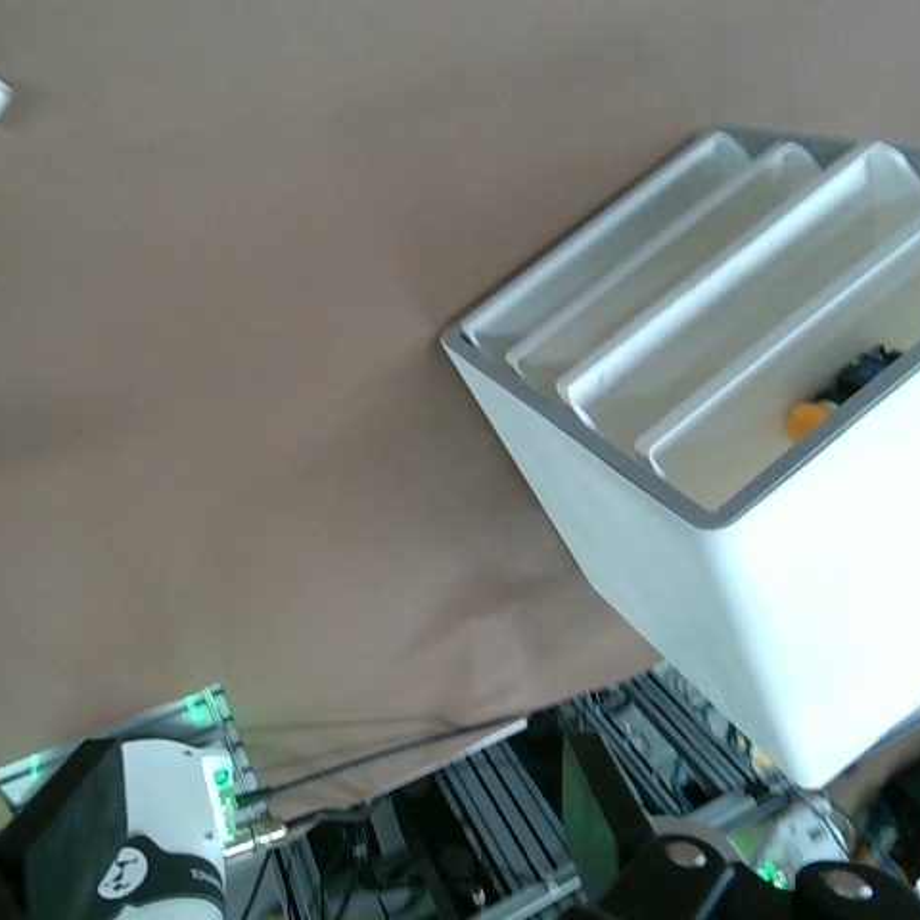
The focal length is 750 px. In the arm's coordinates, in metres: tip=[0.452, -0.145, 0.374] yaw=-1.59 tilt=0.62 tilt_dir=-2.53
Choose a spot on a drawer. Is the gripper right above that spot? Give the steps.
Drawer: pixel (851, 345)
Where the gripper would land: (138, 268)
Offset right in the picture ≈ 0.365 m
Offset up in the picture ≈ -0.036 m
Picture right, in the arm's axes = (cos(yaw), sin(yaw)) = (cos(-1.59), sin(-1.59)) = (-0.019, -1.000)
Picture up, in the arm's axes = (-sin(yaw), cos(yaw)) = (1.000, -0.019)
Move = offset right × picture right + offset up × picture up = 0.365 × (-0.019, -1.000) + (-0.036) × (1.000, -0.019) = (-0.043, -0.364) m
Target = tip + move = (0.452, -0.145) + (-0.043, -0.364) = (0.409, -0.509) m
Distance to move = √((-0.043)² + (-0.364)²) = 0.367 m
Lined up (within 0.02 m)? 0.367 ≥ 0.02, so no
